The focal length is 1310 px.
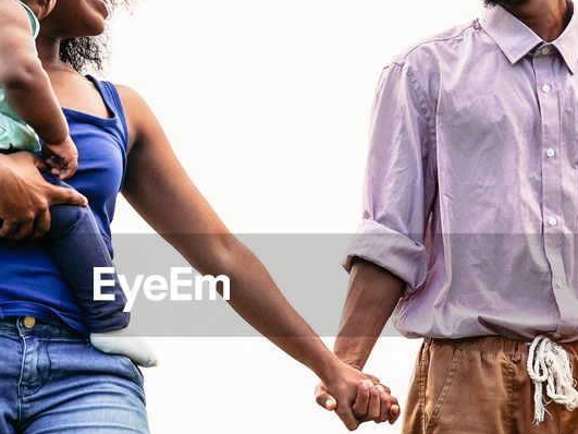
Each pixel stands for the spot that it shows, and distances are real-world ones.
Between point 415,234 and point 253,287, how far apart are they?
0.61 meters

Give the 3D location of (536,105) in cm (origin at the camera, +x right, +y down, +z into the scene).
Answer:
(54, -24, 289)

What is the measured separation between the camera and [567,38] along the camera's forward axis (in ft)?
9.82

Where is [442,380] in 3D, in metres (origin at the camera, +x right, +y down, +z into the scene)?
(0.33, 0.35, 2.77)

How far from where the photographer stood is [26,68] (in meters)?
1.94

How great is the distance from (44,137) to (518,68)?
1298 millimetres

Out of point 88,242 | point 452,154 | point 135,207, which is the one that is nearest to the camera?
point 88,242

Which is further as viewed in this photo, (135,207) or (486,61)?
(486,61)

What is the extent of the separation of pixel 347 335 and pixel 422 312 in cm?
17

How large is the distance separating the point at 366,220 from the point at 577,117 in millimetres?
516

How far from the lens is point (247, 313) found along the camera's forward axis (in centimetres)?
238

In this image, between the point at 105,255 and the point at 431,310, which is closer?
the point at 105,255

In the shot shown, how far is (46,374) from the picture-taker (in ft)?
6.47

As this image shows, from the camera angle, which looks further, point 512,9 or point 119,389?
point 512,9

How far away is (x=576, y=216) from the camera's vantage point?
281 cm

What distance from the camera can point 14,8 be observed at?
203 centimetres

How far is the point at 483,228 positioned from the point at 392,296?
0.24 m

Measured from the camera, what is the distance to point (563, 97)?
114 inches

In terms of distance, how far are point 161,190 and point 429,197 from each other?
2.49 ft

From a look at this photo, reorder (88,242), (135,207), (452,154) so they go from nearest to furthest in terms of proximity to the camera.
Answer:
1. (88,242)
2. (135,207)
3. (452,154)

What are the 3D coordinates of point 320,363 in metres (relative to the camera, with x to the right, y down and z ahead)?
(0.06, 0.27, 2.42)

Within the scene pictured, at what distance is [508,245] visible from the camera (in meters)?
2.75

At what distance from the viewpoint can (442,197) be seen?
112 inches
